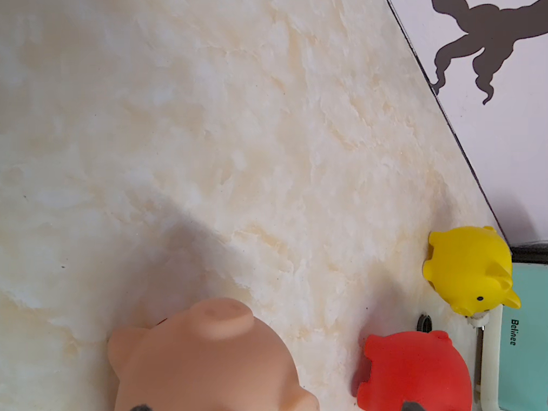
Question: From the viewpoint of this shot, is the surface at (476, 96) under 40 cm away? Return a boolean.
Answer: false

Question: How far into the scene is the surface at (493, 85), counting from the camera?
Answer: The surface at (493, 85) is at a depth of 60.1 cm.

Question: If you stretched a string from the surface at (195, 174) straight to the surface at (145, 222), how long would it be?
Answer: The segment joining the surface at (195, 174) and the surface at (145, 222) has a length of 5.1 cm.

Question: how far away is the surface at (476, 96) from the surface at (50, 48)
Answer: The surface at (50, 48) and the surface at (476, 96) are 63.4 cm apart.

